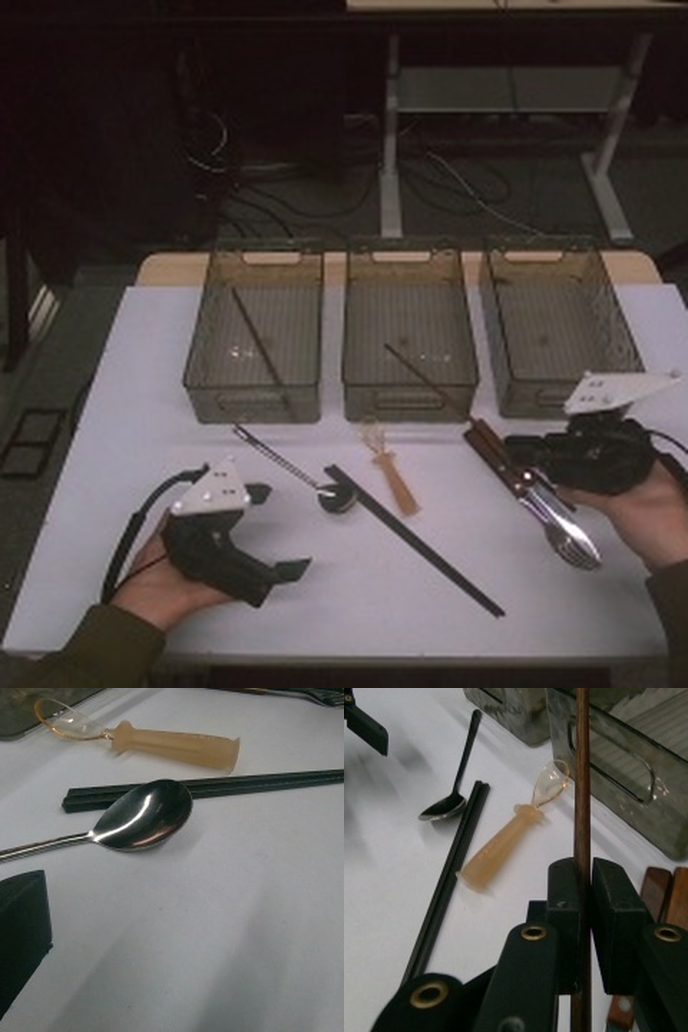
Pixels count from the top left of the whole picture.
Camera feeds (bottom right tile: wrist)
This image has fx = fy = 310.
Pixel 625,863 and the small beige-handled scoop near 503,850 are 8.6 cm apart.
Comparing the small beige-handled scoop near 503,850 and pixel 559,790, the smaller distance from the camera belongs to the small beige-handled scoop near 503,850.
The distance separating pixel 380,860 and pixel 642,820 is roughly 20.2 cm.
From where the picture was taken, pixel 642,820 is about 20.6 cm away.
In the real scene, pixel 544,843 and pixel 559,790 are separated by 5.6 cm, point to point.
